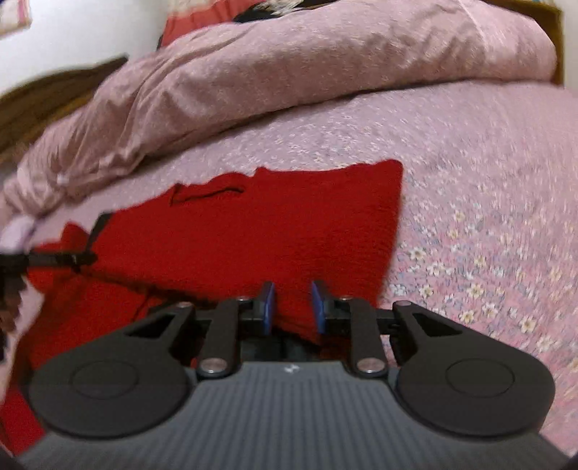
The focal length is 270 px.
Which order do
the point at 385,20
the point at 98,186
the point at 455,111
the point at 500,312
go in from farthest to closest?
the point at 98,186
the point at 385,20
the point at 455,111
the point at 500,312

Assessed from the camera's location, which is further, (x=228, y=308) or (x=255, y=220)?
(x=255, y=220)

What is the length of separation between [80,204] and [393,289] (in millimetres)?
759

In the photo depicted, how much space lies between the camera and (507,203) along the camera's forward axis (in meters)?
0.18

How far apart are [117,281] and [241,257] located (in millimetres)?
162

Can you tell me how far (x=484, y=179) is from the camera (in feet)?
0.68

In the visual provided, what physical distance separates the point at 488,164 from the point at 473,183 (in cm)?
4.4

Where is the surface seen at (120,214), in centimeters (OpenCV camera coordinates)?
(-25.7, -1.6, 34.8)

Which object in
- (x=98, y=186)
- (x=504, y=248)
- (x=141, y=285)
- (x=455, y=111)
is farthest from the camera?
(x=98, y=186)

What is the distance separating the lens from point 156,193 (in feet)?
1.38

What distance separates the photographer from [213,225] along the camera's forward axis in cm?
26.2

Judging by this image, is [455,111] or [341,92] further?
[341,92]

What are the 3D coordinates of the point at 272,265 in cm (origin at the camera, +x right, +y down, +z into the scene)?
(-1.2, 2.5, 16.9)

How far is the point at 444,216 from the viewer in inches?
7.60

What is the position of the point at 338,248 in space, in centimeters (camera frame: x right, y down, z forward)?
(3.0, 1.5, 17.0)

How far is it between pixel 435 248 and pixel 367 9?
1.633 ft

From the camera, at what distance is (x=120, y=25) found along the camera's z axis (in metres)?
1.48

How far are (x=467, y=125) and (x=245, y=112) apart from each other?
1.214 feet

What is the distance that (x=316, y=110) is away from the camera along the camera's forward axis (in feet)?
1.48

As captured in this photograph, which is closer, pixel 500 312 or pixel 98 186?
pixel 500 312

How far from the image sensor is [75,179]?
1.753ft

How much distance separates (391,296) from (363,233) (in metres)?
0.04

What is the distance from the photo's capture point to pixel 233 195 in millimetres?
308
